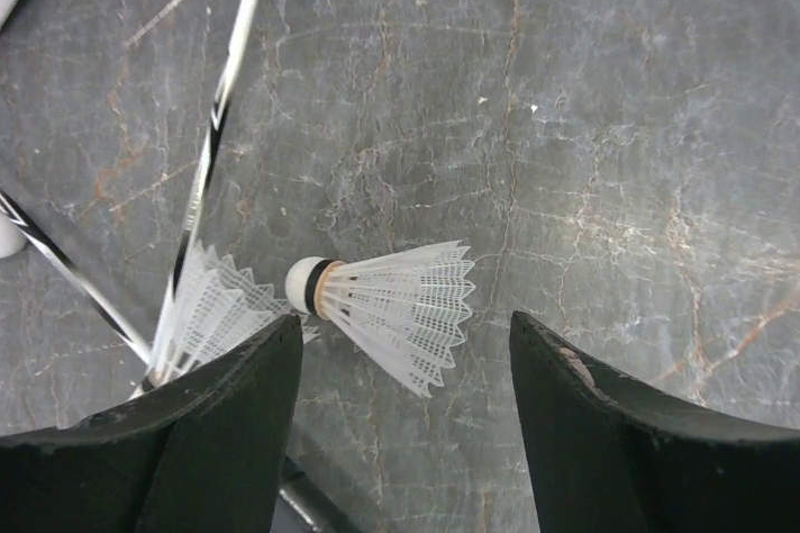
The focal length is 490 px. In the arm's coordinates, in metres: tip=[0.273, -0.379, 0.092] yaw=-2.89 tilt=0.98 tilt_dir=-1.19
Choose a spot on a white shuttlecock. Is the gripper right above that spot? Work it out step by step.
White shuttlecock: at (388, 297)
Going straight down, the gripper lands at: (438, 318)
Offset right in the image ≈ -0.022 m
Offset up in the image ≈ 0.010 m
Image right, in the arm's axes = (cos(yaw), sin(yaw)) = (cos(-2.89), sin(-2.89)) = (-0.969, -0.249)
Image up, in the arm's axes = (-sin(yaw), cos(yaw)) = (0.249, -0.969)
Move = offset right * image right + offset up * image up = -0.022 * (-0.969, -0.249) + 0.010 * (0.249, -0.969) = (0.024, -0.004) m
New position = tip + move = (0.273, -0.379) + (0.024, -0.004) = (0.297, -0.383) m
Length of the move = sqrt(0.024^2 + (-0.004)^2) = 0.024 m
Lined up (within 0.02 m)? 0.024 >= 0.02, so no
